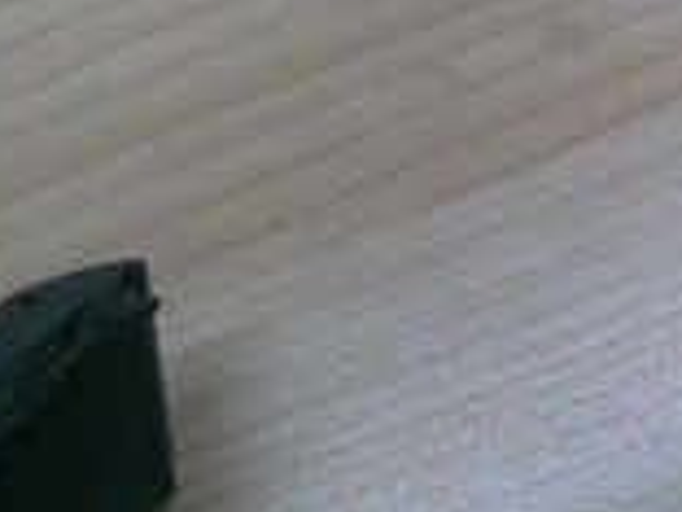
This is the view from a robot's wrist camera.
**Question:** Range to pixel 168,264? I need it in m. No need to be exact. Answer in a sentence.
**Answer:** The estimated depth of pixel 168,264 from the camera is 0.11 m.

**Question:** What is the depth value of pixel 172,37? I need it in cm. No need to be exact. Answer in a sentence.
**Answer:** Pixel 172,37 sits 13 cm from the camera.

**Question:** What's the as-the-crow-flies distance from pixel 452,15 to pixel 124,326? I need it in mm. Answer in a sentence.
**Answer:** The actual distance between pixel 452,15 and pixel 124,326 is close to 63 mm.

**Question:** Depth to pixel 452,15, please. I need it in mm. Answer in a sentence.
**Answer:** From the lens, pixel 452,15 is about 123 mm away.

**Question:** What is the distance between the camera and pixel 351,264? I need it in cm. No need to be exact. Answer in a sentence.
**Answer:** Along the camera's viewing axis, pixel 351,264 is 11 cm out.

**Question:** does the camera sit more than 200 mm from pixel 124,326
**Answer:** no

